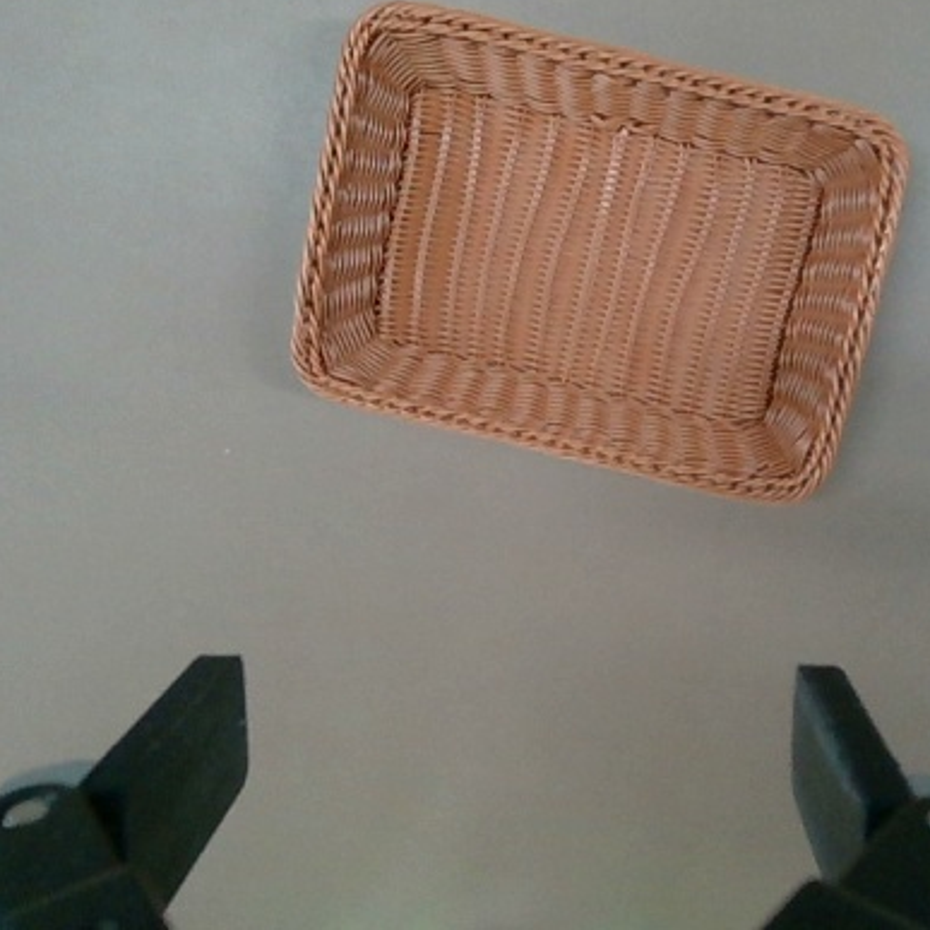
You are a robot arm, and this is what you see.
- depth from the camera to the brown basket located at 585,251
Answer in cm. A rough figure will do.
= 62
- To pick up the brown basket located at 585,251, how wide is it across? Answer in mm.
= 242
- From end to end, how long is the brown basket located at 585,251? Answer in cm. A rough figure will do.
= 34
